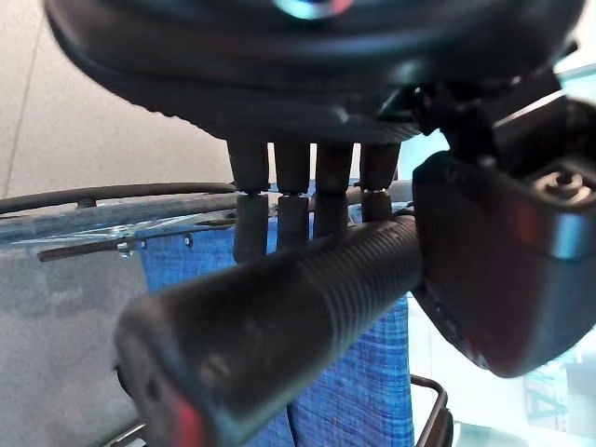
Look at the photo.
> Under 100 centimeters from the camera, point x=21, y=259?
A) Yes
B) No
A
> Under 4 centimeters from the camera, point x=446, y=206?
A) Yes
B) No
B
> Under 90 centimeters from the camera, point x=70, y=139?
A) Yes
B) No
A
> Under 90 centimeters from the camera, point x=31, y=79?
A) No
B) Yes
B
